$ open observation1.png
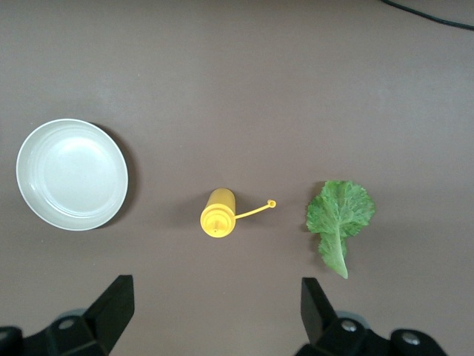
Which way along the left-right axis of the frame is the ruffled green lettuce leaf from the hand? right
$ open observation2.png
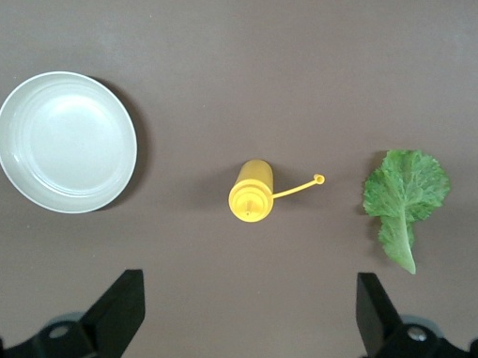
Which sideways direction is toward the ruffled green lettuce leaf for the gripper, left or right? right
